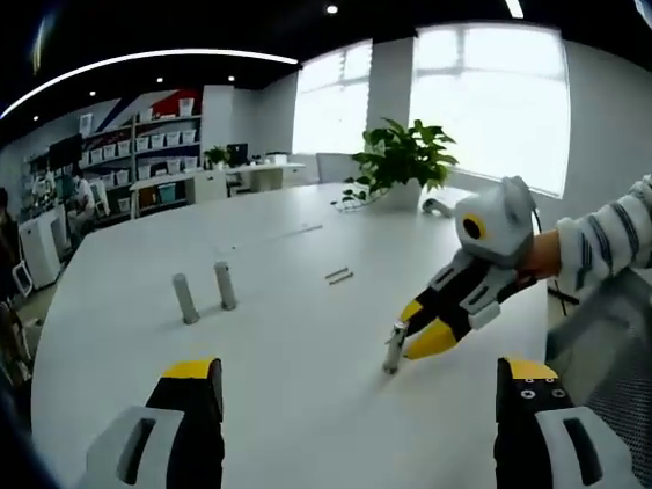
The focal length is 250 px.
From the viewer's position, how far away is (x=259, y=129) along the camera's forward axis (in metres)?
4.92

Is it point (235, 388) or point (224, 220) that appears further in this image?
point (224, 220)

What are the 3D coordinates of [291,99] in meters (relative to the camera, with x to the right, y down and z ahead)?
(-0.722, -2.717, 3.999)

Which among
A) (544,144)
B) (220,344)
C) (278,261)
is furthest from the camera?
(544,144)

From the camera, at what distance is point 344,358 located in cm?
24.5

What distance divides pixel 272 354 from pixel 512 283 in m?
0.26

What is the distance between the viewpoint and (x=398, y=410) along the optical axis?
17.8 centimetres

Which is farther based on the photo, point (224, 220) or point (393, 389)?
point (224, 220)

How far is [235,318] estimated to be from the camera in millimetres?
303

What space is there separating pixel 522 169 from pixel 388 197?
180.6 centimetres

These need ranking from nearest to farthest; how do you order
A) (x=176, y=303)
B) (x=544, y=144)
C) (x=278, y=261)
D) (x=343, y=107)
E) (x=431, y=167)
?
(x=176, y=303), (x=278, y=261), (x=431, y=167), (x=544, y=144), (x=343, y=107)

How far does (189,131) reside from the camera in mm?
3905

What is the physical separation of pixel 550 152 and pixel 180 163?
5.55 metres

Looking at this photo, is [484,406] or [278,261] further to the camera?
[278,261]

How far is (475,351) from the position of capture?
0.24 meters

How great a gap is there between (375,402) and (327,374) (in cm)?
5.7

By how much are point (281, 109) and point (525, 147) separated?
13.675 feet

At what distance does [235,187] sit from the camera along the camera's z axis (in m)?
4.22

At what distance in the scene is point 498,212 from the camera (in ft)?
0.58

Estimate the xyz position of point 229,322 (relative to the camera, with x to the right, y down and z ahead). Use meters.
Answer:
(-0.128, 0.100, 0.293)

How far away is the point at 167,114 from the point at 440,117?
4.85 meters

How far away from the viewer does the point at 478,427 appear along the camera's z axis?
0.14m

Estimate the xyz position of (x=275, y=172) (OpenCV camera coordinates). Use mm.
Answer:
(-730, -1014, 3303)
